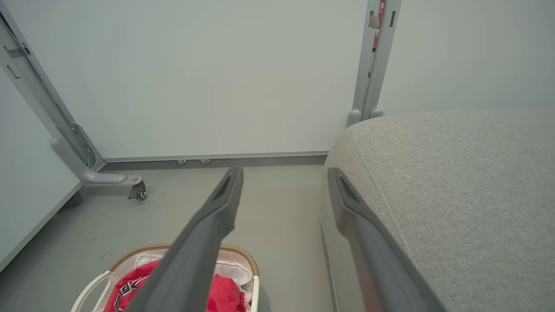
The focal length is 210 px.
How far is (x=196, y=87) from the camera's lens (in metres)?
0.631

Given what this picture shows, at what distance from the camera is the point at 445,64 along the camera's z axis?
1.877 feet

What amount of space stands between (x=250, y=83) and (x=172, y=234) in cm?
49.1

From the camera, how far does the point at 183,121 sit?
2.295 feet

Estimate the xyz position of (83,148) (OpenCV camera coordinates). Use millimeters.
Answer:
(-697, -23, 744)

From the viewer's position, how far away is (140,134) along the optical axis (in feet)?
2.401

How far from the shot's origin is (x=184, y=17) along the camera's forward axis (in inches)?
20.63

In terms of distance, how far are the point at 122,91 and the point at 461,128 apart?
841 mm

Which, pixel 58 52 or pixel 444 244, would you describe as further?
pixel 58 52

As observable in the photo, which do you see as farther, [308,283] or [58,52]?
[58,52]

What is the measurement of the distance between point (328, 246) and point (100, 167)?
2.880 ft

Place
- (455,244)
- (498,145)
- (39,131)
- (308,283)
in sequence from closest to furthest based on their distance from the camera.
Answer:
(455,244)
(498,145)
(308,283)
(39,131)

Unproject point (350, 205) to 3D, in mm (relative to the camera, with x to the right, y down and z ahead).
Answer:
(28, 20, 82)

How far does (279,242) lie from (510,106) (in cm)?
81.7

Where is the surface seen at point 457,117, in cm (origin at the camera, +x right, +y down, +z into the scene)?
(30.6, -6.4, 35.3)

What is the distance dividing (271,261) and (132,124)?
24.83 inches

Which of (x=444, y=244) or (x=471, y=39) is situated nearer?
(x=444, y=244)

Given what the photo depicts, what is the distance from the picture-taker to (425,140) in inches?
12.19

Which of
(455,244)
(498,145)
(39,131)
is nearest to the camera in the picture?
(455,244)

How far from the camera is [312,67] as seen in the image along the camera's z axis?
59.2cm

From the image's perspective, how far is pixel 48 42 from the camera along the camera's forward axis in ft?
1.823

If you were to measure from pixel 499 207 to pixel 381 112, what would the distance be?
0.500 metres

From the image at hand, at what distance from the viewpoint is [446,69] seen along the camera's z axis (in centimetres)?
58.0
